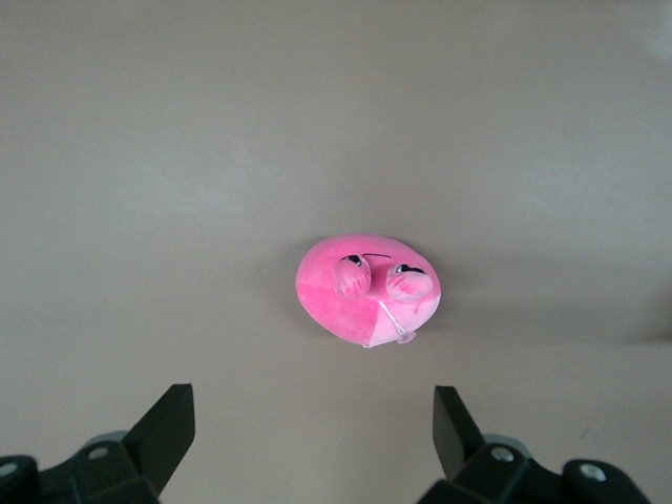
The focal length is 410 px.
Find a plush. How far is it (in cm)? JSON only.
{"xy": [368, 288], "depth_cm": 43.9}
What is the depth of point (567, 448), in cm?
63.5
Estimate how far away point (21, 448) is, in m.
0.649
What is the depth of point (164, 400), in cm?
15.5
